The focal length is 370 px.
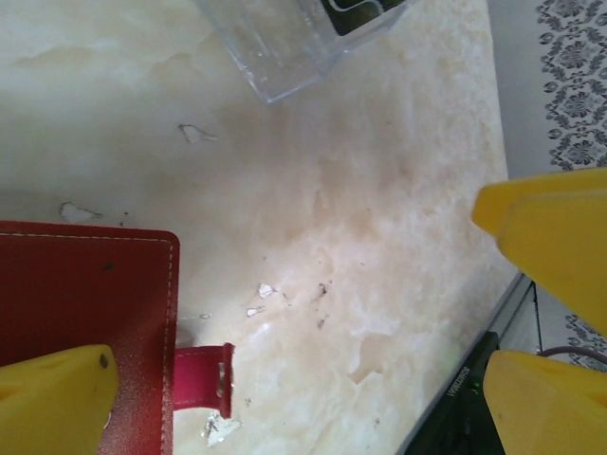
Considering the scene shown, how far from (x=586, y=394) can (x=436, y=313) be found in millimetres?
239

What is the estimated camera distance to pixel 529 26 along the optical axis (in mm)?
471

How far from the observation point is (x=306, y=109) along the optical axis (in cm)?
19.2

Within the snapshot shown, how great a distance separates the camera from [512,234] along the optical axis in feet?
0.30

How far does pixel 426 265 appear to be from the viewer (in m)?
0.29

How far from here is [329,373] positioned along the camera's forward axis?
0.20m

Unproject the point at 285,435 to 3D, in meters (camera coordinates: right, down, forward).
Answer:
(-0.005, 0.096, 0.173)

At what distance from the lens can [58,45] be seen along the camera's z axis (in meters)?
0.11

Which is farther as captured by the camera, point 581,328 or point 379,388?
point 581,328

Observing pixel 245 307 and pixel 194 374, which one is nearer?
pixel 194 374

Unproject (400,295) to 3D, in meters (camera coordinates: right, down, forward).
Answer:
(0.071, 0.044, 0.256)

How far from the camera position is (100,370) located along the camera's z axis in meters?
0.09

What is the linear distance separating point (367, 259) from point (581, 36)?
446 millimetres

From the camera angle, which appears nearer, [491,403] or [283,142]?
[491,403]

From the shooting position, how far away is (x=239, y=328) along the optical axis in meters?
0.16

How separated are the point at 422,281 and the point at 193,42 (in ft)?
0.73

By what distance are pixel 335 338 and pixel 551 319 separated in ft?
1.61

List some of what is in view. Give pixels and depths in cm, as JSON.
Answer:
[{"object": "wallet", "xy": [85, 294], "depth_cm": 9.9}]
